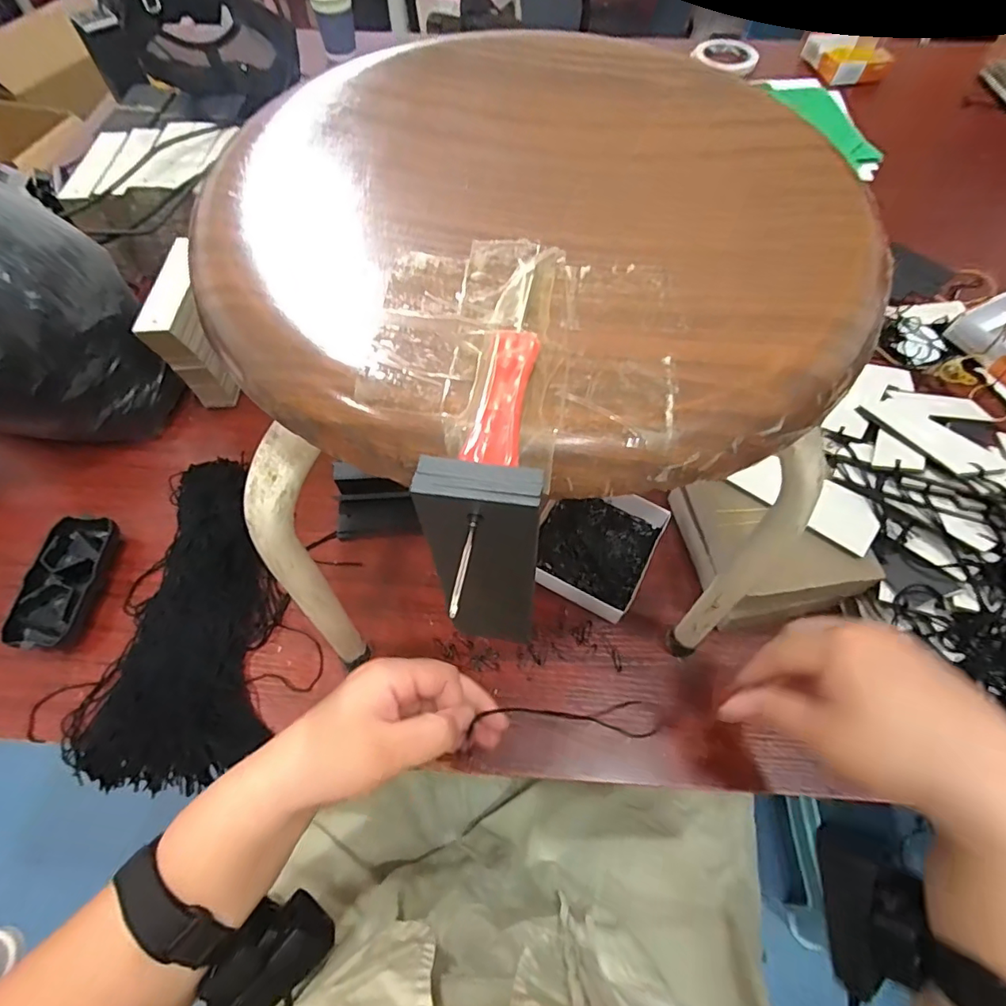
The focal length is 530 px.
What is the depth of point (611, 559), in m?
0.445
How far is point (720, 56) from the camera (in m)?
0.905
